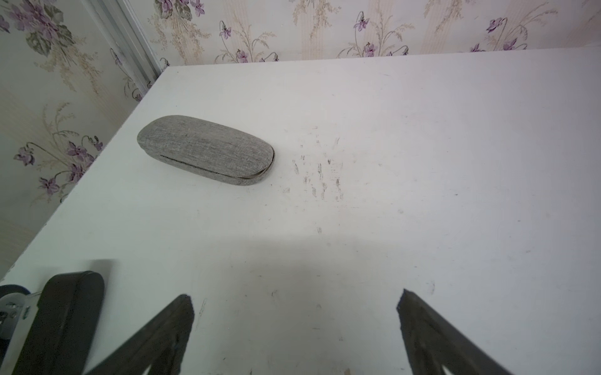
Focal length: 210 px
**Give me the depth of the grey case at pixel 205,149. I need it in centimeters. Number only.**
22.5

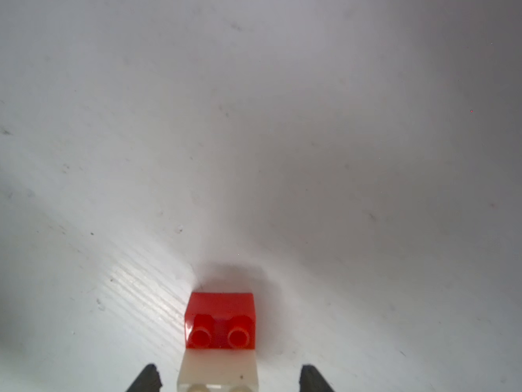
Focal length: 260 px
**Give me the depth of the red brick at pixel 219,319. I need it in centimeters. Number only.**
11.3

